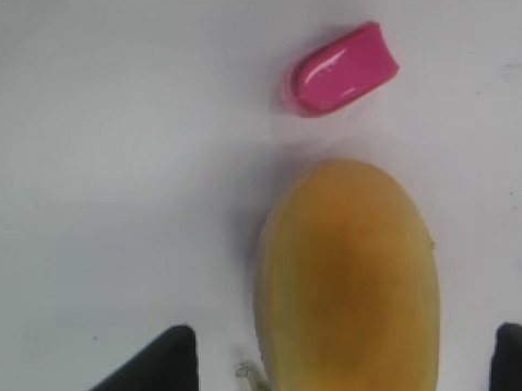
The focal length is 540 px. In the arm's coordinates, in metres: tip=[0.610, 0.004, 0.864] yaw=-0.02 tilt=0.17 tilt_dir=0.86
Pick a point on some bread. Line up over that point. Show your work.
Bread: pixel (352, 328)
Where the gripper would land: (332, 307)
Error right in the picture ≈ 0.006 m
Error up in the picture ≈ -0.007 m
Picture right, in the arm's axes = (cos(yaw), sin(yaw)) = (cos(-0.02), sin(-0.02)) = (1.000, -0.020)
Picture up, in the arm's axes = (-sin(yaw), cos(yaw)) = (0.020, 1.000)
Move = error right × picture right + error up × picture up = 0.006 × (1.000, -0.020) + (-0.007) × (0.020, 1.000) = (0.006, -0.007) m
Target = tip + move = (0.610, 0.004) + (0.006, -0.007) = (0.616, -0.003) m
Distance to move = √(0.006² + (-0.007)²) = 0.009 m
Lined up to begin with (within 0.02 m)? 0.009 < 0.02, so yes
